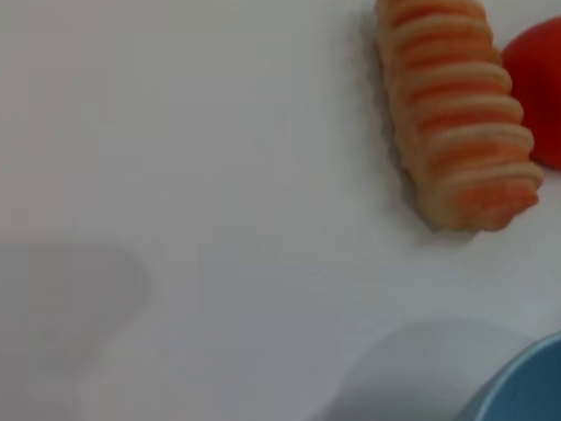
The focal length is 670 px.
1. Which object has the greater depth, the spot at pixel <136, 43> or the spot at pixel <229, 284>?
the spot at pixel <136, 43>
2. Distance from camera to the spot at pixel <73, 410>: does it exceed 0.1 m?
yes
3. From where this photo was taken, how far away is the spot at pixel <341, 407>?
0.260 m
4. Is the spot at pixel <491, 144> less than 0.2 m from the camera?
no
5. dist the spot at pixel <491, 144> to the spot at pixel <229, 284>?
0.133 m
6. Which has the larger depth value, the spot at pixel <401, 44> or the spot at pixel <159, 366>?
the spot at pixel <401, 44>
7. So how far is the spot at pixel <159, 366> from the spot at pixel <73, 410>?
0.032 m
